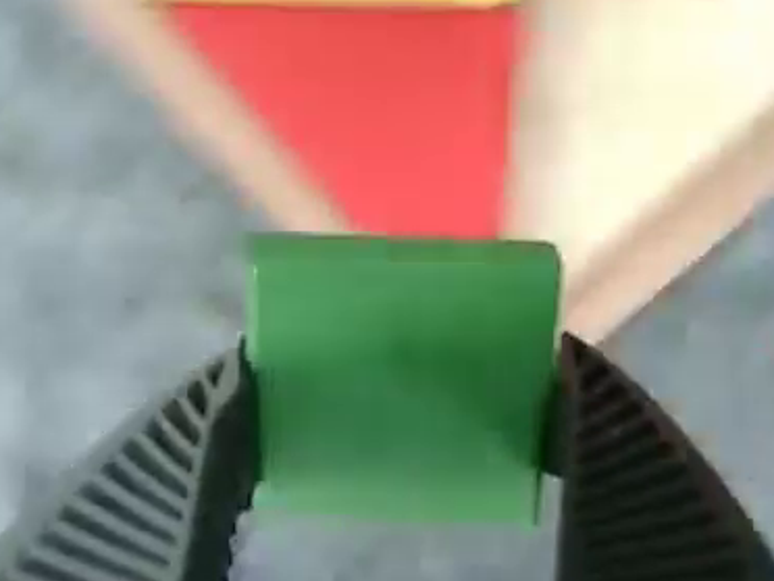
Q1. Hey, how wide's the green square? Answer in centimetres.
A1. The true width of the green square is 3.7 centimetres.

Q2. the depth at the red triangle seen at 390,98? Answer in centimetres.
A2. The red triangle seen at 390,98 lies at roughly 17.5 centimetres from the camera.

Q3. How much distance separates the camera from the green square? Answer in centimetres.
A3. The photo places the green square at a depth of 11.7 centimetres.

